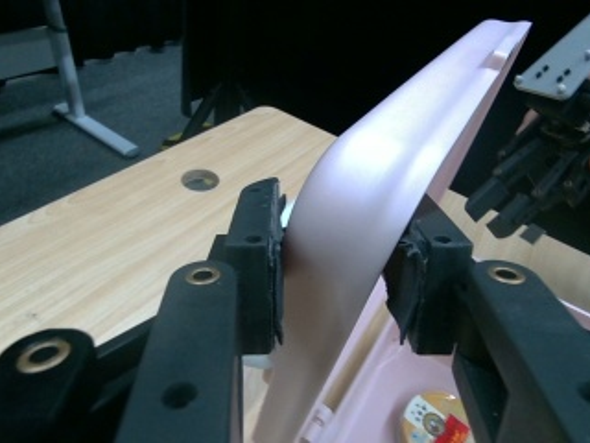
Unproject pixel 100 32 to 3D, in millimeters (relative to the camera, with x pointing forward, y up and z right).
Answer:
(2081, 982, -1010)

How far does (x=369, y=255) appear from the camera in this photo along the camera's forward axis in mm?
89

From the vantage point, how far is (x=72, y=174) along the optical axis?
1477 millimetres

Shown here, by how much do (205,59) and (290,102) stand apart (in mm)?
364

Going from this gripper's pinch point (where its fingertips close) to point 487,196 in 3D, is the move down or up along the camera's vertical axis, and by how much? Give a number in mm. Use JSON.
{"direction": "up", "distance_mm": 25}

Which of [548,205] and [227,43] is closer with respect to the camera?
[548,205]

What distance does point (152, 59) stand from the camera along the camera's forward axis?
230.8 cm

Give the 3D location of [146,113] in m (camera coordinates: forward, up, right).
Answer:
(1.866, 0.501, -0.689)

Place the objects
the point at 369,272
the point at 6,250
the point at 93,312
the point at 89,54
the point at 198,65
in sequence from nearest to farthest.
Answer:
the point at 369,272 → the point at 93,312 → the point at 6,250 → the point at 198,65 → the point at 89,54

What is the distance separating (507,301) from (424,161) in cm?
3.8

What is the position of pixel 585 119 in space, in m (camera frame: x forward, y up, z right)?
(0.319, 0.083, 0.236)

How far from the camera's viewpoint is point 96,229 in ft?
1.446

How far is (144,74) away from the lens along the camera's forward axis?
2.163 m

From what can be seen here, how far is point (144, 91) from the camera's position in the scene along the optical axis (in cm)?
202.4

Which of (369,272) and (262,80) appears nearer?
(369,272)

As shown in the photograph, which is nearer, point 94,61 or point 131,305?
point 131,305

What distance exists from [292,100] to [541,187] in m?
1.147

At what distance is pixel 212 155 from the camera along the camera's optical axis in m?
0.577

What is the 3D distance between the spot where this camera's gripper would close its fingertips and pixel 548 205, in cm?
29.8

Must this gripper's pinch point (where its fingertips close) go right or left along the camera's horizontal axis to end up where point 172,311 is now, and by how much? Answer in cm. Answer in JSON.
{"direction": "left", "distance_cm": 3.1}

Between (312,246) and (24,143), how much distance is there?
1.846 m

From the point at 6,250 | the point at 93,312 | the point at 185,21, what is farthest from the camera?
the point at 185,21

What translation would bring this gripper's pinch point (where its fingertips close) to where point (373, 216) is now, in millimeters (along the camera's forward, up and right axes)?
(-23, 3, 6)

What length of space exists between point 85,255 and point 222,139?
0.278 metres

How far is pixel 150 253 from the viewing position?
426 millimetres

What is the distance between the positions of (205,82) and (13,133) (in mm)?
812

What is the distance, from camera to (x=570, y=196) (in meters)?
0.324
